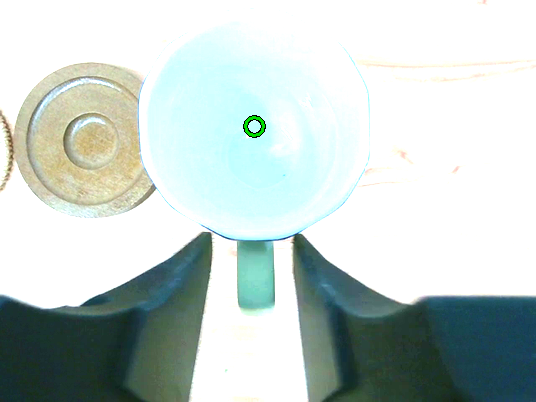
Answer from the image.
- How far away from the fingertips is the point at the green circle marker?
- 5.3 cm
